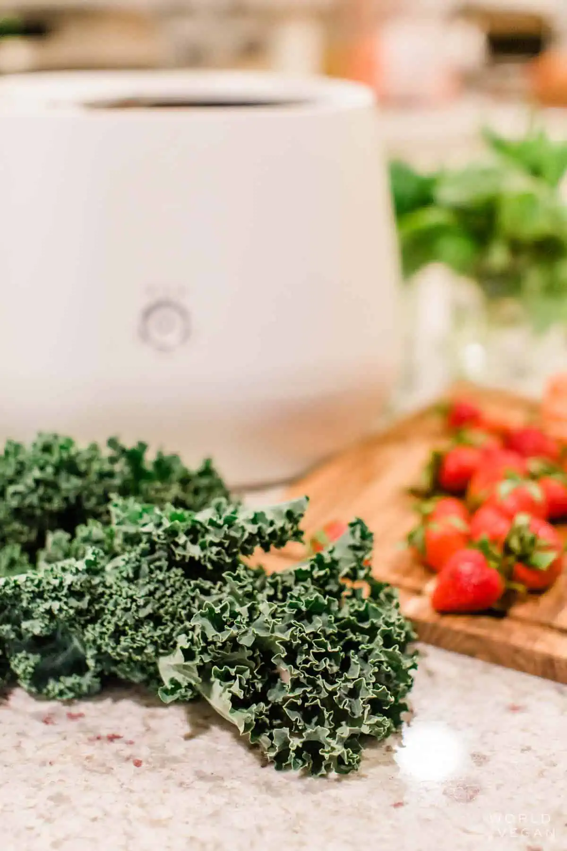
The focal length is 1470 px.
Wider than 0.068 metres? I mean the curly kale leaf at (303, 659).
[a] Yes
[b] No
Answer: [a]
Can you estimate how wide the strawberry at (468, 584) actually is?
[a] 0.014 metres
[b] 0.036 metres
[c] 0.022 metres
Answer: [b]
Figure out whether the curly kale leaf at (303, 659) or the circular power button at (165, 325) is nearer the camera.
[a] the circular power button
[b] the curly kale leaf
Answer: [b]
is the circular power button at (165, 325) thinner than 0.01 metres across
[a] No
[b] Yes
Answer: [a]
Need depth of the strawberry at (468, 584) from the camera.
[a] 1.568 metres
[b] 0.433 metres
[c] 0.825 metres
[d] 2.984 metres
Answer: [c]
